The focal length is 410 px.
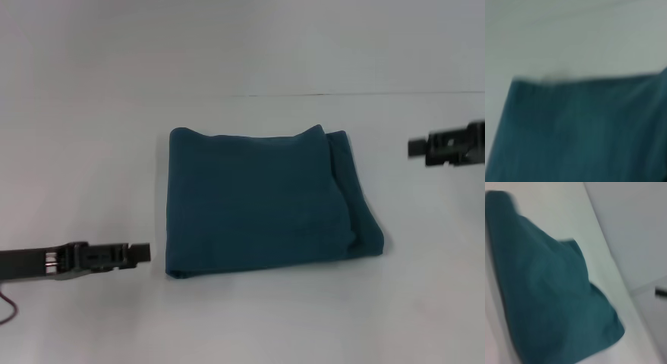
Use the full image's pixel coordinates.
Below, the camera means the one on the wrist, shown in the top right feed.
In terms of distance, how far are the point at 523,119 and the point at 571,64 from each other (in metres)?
0.091

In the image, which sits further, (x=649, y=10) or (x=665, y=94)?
(x=649, y=10)

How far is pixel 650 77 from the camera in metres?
0.420

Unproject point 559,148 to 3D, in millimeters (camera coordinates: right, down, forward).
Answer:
(-18, 62, 458)

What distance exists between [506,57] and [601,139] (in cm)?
24.7

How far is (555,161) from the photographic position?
45.4 centimetres

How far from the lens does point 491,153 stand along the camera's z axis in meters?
0.526

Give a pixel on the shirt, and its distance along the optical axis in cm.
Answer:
[607, 153], 41.4 cm

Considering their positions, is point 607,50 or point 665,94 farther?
point 607,50

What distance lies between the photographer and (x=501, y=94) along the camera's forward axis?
580 mm

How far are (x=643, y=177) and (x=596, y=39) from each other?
0.187 meters

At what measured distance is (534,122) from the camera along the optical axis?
49.9 centimetres

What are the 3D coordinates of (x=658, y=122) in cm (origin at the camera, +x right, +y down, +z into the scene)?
(7.3, 2.8, 38.4)

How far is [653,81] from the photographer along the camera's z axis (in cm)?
41.3

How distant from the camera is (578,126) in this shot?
454mm

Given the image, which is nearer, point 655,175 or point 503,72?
point 655,175

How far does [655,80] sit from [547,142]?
143mm

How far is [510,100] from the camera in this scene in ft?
1.778
